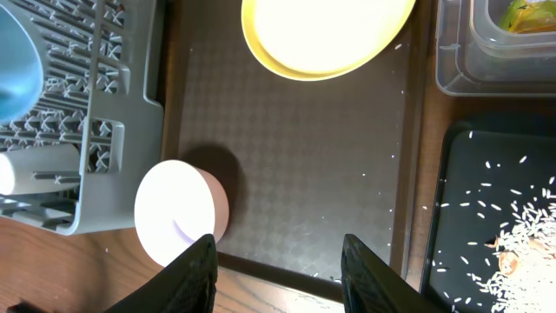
Input: Tell me how far into the scene the spot at pixel column 121, row 253 sits, measured from the camera. Round it.
Output: The camera is separated from the spot at pixel column 121, row 253 by 16 inches.
Input: Tell me how far into the scene the spot at pixel column 250, row 238 sits, measured from the camera. Round it.
Output: The camera is separated from the spot at pixel column 250, row 238 by 13 inches.
Input: Tell me how far into the scene the spot at pixel column 28, row 161 sits, measured from the camera. Round it.
Output: The camera is separated from the spot at pixel column 28, row 161 by 15 inches.
Input: Tell me how far into the scene the spot at pixel column 294, row 278 sits, measured from the camera. Round it.
Output: The camera is separated from the spot at pixel column 294, row 278 by 12 inches.
